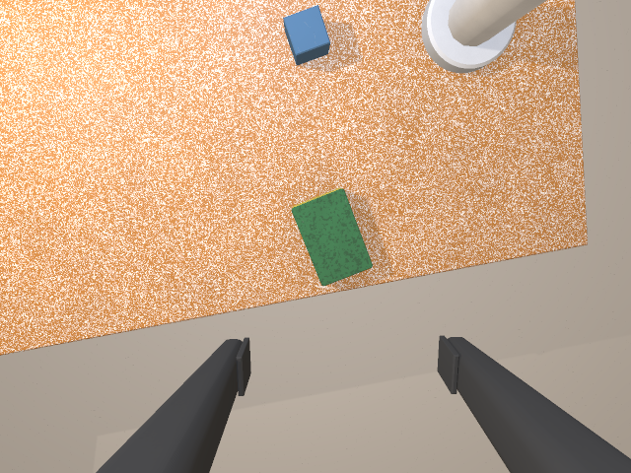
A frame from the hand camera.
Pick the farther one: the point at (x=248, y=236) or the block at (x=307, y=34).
the point at (x=248, y=236)
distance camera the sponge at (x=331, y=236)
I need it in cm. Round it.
38 cm
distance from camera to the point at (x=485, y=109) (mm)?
389 mm
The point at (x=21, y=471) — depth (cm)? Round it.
122 cm
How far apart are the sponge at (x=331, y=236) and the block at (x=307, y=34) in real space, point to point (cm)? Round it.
19 cm
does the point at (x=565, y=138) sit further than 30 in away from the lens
nope
